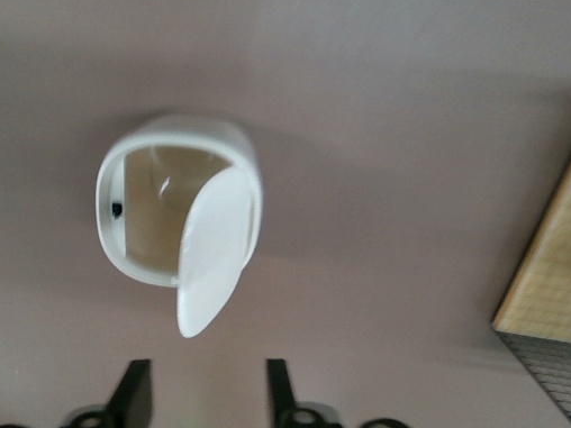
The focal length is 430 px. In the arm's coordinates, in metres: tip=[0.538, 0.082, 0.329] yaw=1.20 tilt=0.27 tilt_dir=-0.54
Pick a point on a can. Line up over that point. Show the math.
Can: at (175, 201)
Where the gripper would land: (237, 194)
Error right in the image ~ -0.073 m
Error up in the image ~ -0.049 m
Image right, in the arm's axes = (cos(yaw), sin(yaw)) = (cos(1.20), sin(1.20)) = (0.362, 0.932)
Image up, in the arm's axes = (-sin(yaw), cos(yaw)) = (-0.932, 0.362)
Move = error right * image right + error up * image up = -0.073 * (0.362, 0.932) + (-0.049) * (-0.932, 0.362) = (0.019, -0.086) m
Target = tip + move = (0.538, 0.082) + (0.019, -0.086) = (0.557, -0.004) m
Distance to move = sqrt(0.019**2 + (-0.086)**2) = 0.088 m
Lined up to begin with (within 0.02 m)? 0.088 >= 0.02, so no
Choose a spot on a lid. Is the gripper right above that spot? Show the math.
Lid: at (215, 245)
Where the gripper would land: (237, 194)
Error right in the image ~ -0.015 m
Error up in the image ~ -0.025 m
Image right, in the arm's axes = (cos(yaw), sin(yaw)) = (cos(1.20), sin(1.20)) = (0.362, 0.932)
Image up, in the arm's axes = (-sin(yaw), cos(yaw)) = (-0.932, 0.362)
Move = error right * image right + error up * image up = -0.015 * (0.362, 0.932) + (-0.025) * (-0.932, 0.362) = (0.018, -0.023) m
Target = tip + move = (0.538, 0.082) + (0.018, -0.023) = (0.556, 0.059) m
Distance to move = sqrt(0.018**2 + (-0.023)**2) = 0.029 m
Lined up (within 0.02 m)? 0.029 >= 0.02, so no
